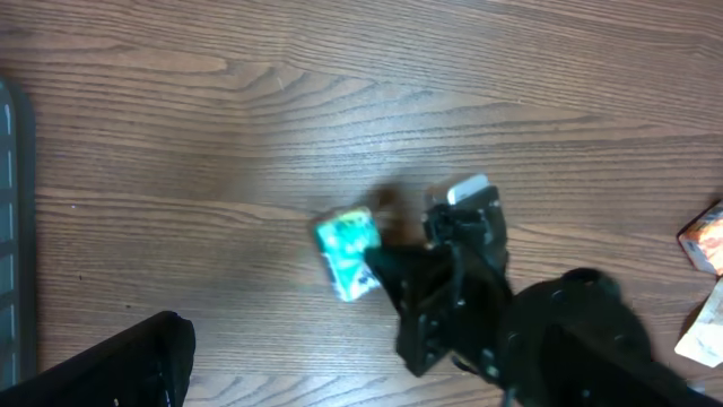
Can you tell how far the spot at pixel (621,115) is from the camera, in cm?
38.5 centimeters
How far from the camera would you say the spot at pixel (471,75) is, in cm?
35.1 centimeters
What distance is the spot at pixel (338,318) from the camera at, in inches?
13.8 inches
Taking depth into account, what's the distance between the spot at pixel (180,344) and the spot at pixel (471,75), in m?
0.338 meters
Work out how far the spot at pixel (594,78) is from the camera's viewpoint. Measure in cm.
37.4 centimeters
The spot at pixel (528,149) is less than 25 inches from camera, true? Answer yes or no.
yes
